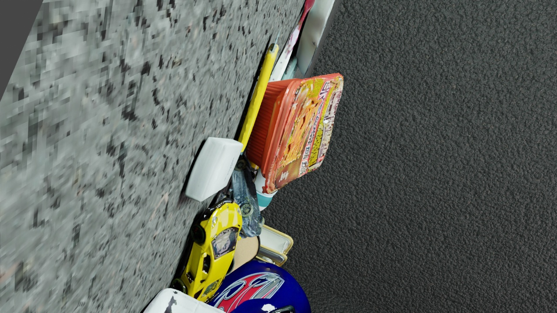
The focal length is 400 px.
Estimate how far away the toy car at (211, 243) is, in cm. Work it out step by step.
Opposite edges: (229, 198), (193, 298)
Physical span ≈ 13.0 cm
Span in pixels = √((229 - 193)² + (298 - 198)²) = 106 px
Distance = focal length · physical span / span in pixels = 400 · 13.0 / 106 = 49.1 cm
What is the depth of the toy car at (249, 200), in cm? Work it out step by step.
Opposite edges: (240, 155), (256, 236)
Physical span ≈ 11.5 cm
Span in pixels = √((256 - 240)² + (236 - 155)²) = 83 px
Distance = focal length · physical span / span in pixels = 400 · 11.5 / 83 = 55.4 cm
